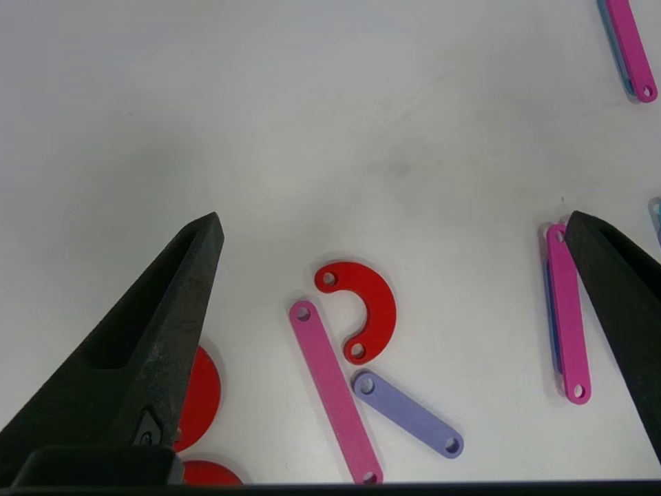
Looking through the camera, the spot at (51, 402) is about 7.2 cm away.
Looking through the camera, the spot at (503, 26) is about 34.8 cm away.
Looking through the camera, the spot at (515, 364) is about 31.1 cm away.
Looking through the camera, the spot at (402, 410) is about 29.1 cm away.
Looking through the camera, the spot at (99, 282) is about 27.9 cm away.
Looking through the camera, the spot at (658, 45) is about 37.1 cm away.
